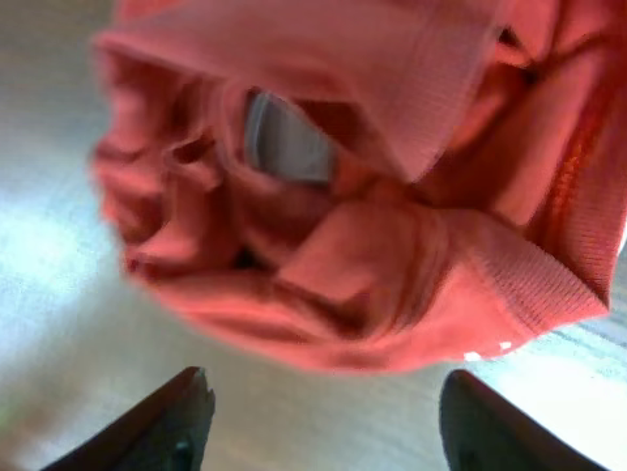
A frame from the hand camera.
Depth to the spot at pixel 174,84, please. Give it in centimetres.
Roughly 13.6 centimetres.
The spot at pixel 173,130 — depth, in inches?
Roughly 5.5 inches.
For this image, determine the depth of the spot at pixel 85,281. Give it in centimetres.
Roughly 27.0 centimetres.
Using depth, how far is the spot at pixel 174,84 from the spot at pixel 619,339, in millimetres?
Roughly 234 millimetres.
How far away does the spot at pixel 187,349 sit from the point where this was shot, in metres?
Roughly 0.268 metres.
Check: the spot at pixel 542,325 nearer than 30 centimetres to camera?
Yes.
